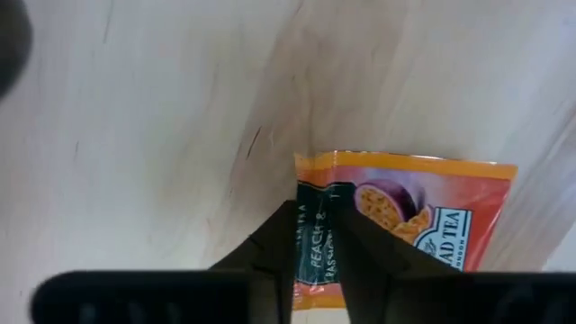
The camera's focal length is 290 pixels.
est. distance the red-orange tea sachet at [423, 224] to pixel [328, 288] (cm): 4
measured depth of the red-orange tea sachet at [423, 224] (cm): 10
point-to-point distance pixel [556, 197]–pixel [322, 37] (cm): 11
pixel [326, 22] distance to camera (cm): 8
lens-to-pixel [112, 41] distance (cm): 8
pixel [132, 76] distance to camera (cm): 8
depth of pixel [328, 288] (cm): 10
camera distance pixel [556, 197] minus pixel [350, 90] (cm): 2
